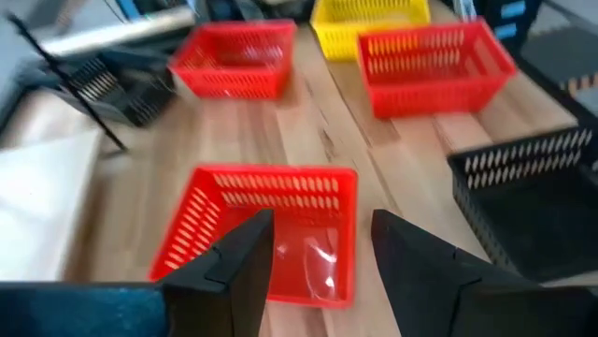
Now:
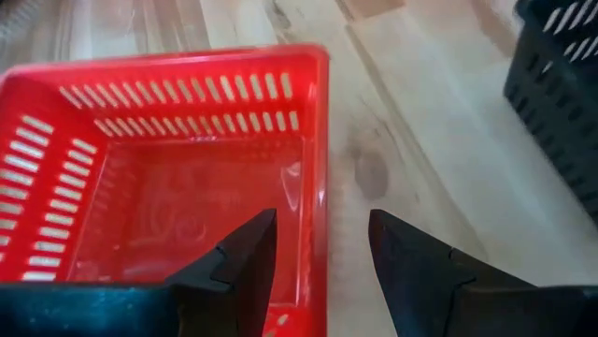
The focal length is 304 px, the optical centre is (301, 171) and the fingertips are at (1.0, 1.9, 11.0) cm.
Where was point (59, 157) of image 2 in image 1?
[206, 213]
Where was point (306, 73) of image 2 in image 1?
[346, 183]
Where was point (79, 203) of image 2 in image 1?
[209, 240]
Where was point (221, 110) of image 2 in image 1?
[296, 195]
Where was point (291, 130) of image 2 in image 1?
[335, 210]
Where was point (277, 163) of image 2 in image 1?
[324, 227]
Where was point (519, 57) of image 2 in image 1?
[453, 180]
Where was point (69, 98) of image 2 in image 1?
[217, 181]
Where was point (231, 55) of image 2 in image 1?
[311, 170]
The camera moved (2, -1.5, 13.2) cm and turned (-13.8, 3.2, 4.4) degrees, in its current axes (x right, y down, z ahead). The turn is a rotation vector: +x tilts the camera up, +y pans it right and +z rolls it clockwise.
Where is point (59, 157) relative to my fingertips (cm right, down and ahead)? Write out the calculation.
Same point in image 1: (206, 213)
Lens distortion: small
With the camera's turn undone = (206, 213) rotated by (13.8, -3.2, -4.4) degrees = (188, 147)
Shift in x = 188 − 59 = 129 px
Pixels from centre = 188 − 301 = -113 px
Depth = (focal length × move right − pixels from centre × move ahead) ÷ shift = (304 × 2 − (-113) × 13.2) ÷ 129 = (608 − (-1491.6)) ÷ 129 = 2099.6 ÷ 129 = 16.3 cm
Right of the camera ≈ -13.2 cm
Down from the camera ≈ -0.7 cm
From the fingertips = (right, down, depth) − fingertips = (-13.2, -0.7, 16.3) − (1.0, 1.9, 11.0) = (-14.2, -2.6, 5.3) cm
If I closed now, would that point be between the fingertips? no
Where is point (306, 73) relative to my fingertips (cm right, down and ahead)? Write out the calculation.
Same point in image 1: (346, 183)
Lens distortion: small
With the camera's turn undone = (346, 183) rotated by (13.8, -3.2, -4.4) degrees = (327, 106)
Shift in y = 106 − 73 = 33 px
Pixels from centre = 106 − 171 = -65 px
Depth = (focal length × move down − pixels from centre × move ahead) ÷ shift = (304 × (-1.5) − (-65) × 13.2) ÷ 33 = (-456 − (-858)) ÷ 33 = 402 ÷ 33 = 12.2 cm
Right of the camera = (x − centre x) × depth ÷ focal length = (306 − 301) × 12.2 ÷ 304 = 0.2 cm
Down from the camera = (y − centre y) × depth ÷ focal length = (73 − 171) × 12.2 ÷ 304 = -3.9 cm
From the fingertips = (right, down, depth) − fingertips = (0.2, -3.9, 12.2) − (1.0, 1.9, 11.0) = (-0.8, -5.8, 1.2) cm
If I closed now, would that point be between the fingertips? no
